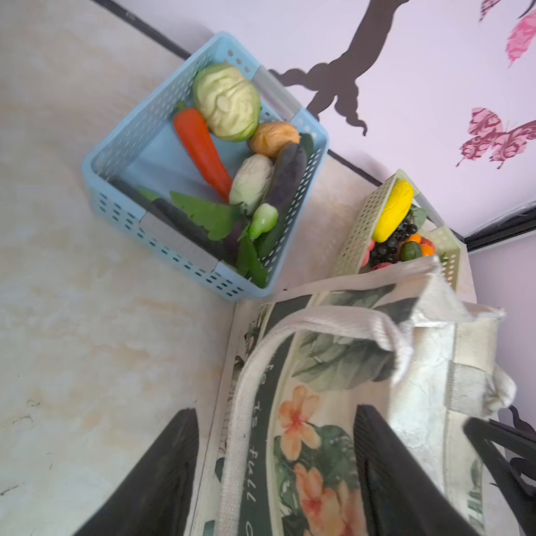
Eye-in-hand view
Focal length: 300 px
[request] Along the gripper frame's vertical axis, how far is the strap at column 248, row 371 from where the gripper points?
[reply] 3.7 inches down.
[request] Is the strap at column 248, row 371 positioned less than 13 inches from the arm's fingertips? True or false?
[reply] True.
